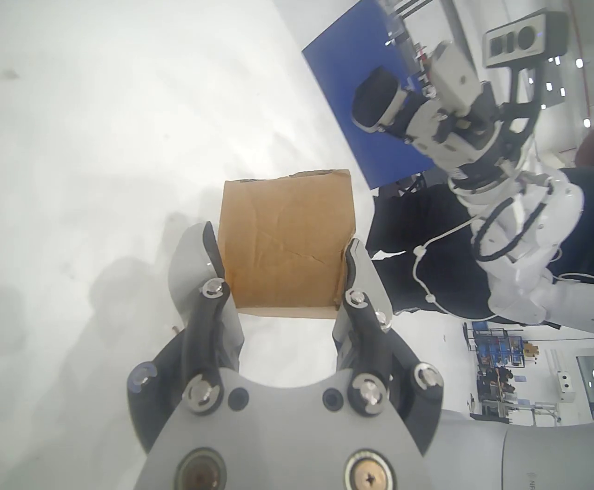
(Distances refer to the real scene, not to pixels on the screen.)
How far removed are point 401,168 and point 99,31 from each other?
614 millimetres

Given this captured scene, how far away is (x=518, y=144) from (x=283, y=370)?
328 millimetres

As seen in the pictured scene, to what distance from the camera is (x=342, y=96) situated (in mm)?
534

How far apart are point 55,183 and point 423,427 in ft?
0.727

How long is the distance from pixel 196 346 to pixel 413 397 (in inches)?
2.75

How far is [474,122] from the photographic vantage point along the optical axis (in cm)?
16.7

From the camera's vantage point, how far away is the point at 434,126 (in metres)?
0.215

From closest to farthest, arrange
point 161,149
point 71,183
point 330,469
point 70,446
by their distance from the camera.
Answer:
point 330,469
point 70,446
point 71,183
point 161,149

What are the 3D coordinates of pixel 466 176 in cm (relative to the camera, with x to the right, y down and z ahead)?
(17.6, -7.1, 23.0)

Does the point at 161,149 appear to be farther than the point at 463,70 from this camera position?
Yes

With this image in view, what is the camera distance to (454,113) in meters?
0.165

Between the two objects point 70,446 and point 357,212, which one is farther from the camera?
point 357,212

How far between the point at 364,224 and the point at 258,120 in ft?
1.047

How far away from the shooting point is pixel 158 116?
0.189m

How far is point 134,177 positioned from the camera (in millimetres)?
164

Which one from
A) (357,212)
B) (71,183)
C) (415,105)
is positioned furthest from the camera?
(357,212)

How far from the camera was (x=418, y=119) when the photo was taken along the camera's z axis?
22.7 cm

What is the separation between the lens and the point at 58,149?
131 mm

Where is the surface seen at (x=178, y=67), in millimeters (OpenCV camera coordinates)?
(-122, -183, 215)

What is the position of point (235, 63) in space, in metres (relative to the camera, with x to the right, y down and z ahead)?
(-0.082, -0.240, 0.282)

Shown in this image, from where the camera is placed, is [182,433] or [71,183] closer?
[182,433]

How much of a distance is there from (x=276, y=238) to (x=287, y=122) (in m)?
0.294

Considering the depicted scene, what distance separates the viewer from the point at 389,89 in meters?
0.229
